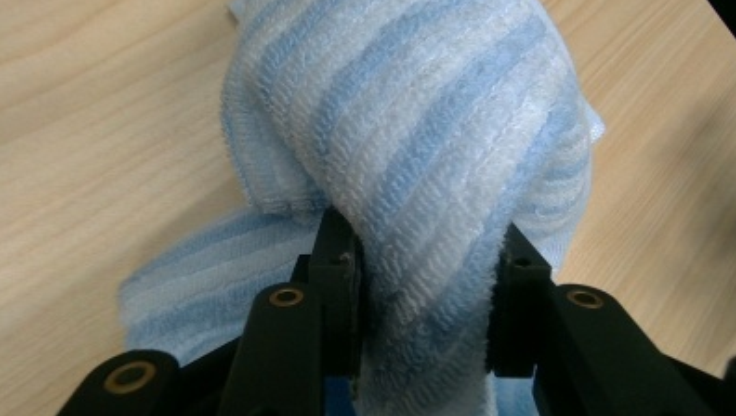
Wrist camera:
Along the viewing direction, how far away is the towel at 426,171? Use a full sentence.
By my estimate, the towel at 426,171 is 3.0 inches from the camera.

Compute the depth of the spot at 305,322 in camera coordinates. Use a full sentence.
The spot at 305,322 has a depth from the camera of 2.5 inches.

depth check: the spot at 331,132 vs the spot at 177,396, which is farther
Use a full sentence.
Checking the spot at 331,132 against the spot at 177,396, the farther from the camera turns out to be the spot at 331,132.

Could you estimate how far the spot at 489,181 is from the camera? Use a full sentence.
By my estimate, the spot at 489,181 is 2.9 inches from the camera.

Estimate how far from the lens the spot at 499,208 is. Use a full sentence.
The estimated depth of the spot at 499,208 from the camera is 3.0 inches.

